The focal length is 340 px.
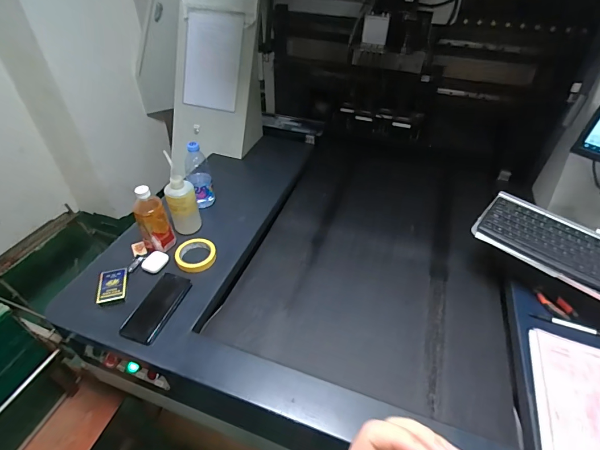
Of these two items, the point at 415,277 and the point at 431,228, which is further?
the point at 431,228

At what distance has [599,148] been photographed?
2.409 feet

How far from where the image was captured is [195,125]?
120.4cm

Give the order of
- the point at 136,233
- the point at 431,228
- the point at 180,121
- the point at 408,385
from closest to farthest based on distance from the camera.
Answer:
the point at 408,385 → the point at 136,233 → the point at 431,228 → the point at 180,121

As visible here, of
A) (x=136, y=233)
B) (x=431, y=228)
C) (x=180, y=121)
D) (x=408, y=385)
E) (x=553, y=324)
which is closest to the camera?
(x=408, y=385)

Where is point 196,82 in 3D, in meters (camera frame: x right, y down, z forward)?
(-0.363, -0.501, 1.179)

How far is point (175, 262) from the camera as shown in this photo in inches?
32.74

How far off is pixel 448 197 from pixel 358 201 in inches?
11.72

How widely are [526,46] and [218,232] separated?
121.5 centimetres

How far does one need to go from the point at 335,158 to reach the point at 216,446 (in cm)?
129.1

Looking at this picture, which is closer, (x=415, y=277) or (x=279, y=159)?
(x=415, y=277)

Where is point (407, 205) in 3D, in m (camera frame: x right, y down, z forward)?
(0.346, -0.061, 1.080)

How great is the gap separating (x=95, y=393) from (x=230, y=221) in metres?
0.62

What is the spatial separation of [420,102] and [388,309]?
0.81m

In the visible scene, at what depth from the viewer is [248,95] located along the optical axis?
3.810ft

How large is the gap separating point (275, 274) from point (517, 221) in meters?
0.60

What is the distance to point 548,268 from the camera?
0.73 m

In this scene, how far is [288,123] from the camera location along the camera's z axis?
1446 mm

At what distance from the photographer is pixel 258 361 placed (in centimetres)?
69.5

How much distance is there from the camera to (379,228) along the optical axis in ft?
3.33

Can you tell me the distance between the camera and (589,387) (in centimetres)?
63.5

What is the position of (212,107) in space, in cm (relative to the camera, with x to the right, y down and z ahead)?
(-31.3, -42.0, 120.3)

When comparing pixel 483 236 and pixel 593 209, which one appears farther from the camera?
pixel 593 209
